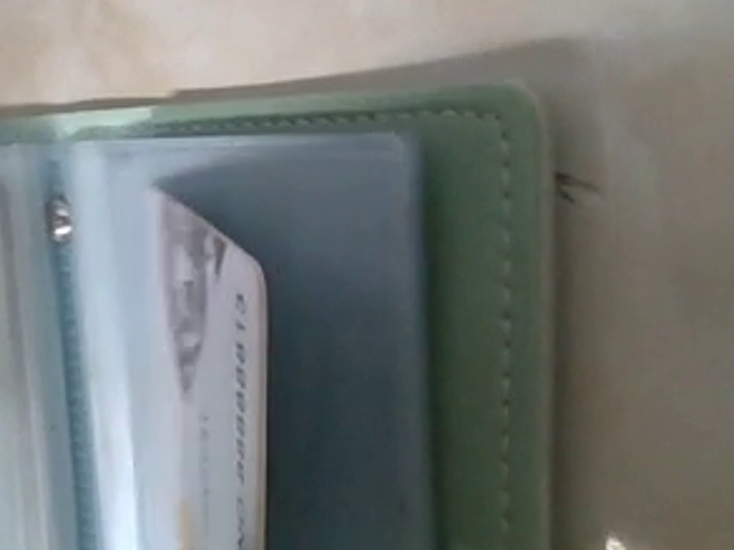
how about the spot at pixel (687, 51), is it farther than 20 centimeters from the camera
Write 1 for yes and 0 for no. 0
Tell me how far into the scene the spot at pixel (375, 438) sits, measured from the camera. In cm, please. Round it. 11
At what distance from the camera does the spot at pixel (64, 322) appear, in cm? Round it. 14
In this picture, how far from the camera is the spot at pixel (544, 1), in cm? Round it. 10
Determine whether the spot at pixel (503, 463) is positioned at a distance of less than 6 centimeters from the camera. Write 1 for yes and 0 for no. 0
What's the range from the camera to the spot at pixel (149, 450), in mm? 135
